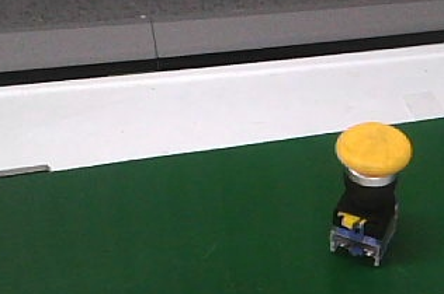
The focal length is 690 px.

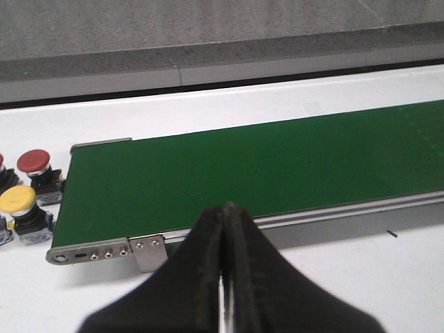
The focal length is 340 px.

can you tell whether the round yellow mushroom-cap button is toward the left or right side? Left.
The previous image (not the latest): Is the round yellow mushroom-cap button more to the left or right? Right.
